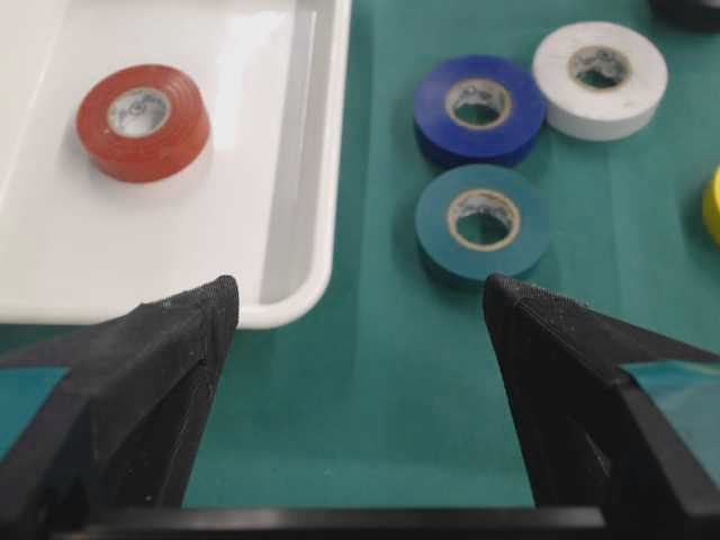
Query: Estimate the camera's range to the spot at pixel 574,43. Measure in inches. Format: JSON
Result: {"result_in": 17.0}
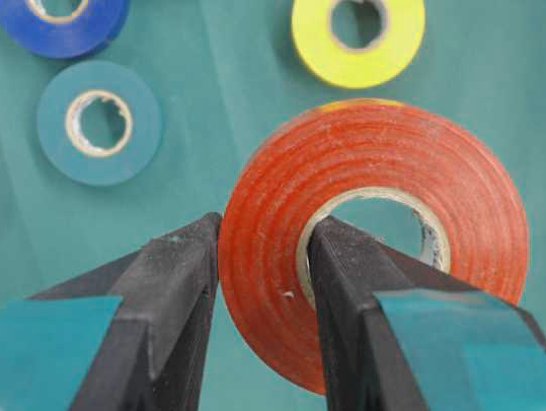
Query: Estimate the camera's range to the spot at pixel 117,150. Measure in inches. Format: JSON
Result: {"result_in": 14.6}
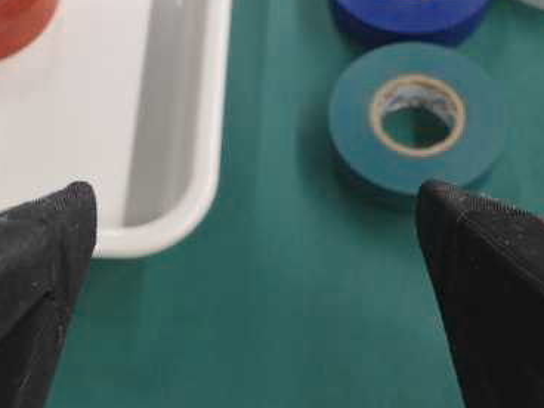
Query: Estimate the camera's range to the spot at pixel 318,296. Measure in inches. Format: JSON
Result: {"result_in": 14.2}
